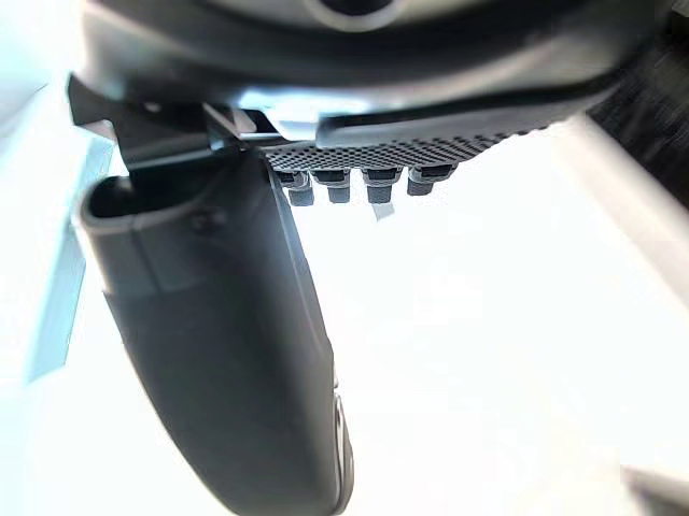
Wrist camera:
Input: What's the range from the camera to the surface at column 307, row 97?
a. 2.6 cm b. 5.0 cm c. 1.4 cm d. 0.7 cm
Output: b.
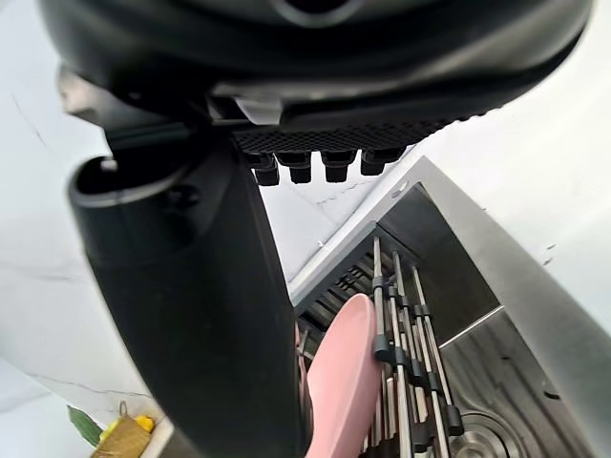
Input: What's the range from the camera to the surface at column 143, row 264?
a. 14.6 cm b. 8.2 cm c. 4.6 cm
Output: c.
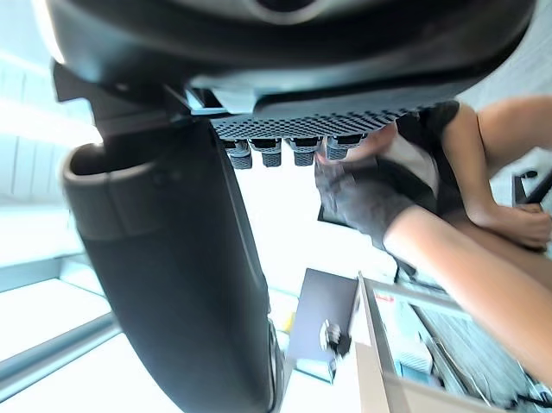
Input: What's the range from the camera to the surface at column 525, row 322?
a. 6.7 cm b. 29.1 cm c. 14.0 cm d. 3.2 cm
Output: b.
